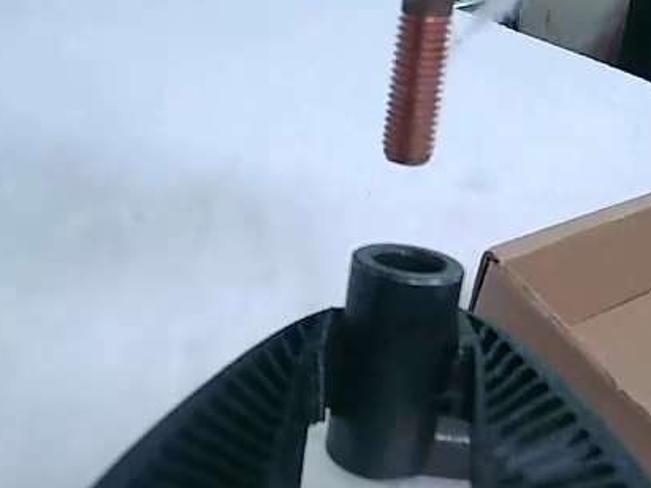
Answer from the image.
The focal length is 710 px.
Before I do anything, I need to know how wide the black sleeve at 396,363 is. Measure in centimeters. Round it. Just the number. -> 2
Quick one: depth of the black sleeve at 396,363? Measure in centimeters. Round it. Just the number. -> 12
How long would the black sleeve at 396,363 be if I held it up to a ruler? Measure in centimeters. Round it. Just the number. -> 4
